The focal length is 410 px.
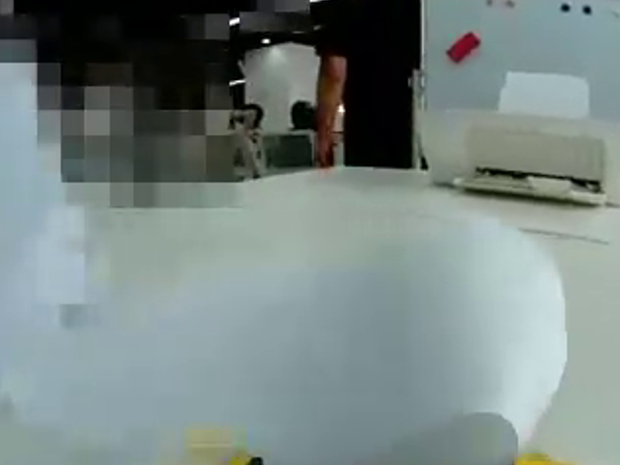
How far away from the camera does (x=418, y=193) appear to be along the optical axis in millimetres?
692

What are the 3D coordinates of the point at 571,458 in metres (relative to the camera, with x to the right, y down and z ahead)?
(0.082, 0.072, 0.098)

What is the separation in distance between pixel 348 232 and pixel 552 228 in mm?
235

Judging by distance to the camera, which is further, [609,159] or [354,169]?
[354,169]

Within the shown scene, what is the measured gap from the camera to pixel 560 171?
64.2 cm

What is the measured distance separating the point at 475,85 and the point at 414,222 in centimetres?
91.4

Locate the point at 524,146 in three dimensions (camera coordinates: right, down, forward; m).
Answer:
(0.374, -0.163, 0.654)

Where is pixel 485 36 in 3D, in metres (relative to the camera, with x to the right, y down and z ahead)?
(0.514, -0.628, 1.099)

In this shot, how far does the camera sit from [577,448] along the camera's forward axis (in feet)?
0.333

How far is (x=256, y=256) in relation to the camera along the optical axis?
35.5 centimetres

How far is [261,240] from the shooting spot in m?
0.408

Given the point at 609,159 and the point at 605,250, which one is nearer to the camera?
the point at 605,250

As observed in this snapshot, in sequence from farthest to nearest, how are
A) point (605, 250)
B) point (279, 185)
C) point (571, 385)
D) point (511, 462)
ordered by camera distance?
point (279, 185) → point (605, 250) → point (571, 385) → point (511, 462)

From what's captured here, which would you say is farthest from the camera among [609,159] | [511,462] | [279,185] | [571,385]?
[279,185]

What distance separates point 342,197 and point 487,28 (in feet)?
2.829

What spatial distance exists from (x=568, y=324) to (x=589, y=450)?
0.348 feet

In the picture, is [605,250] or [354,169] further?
[354,169]

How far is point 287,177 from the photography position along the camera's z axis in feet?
3.352

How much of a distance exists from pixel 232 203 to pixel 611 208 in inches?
25.08

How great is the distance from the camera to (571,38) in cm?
94.7

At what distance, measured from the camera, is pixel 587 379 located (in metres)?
0.139

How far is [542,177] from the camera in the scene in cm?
67.3

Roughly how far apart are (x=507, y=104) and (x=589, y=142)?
1.169 feet
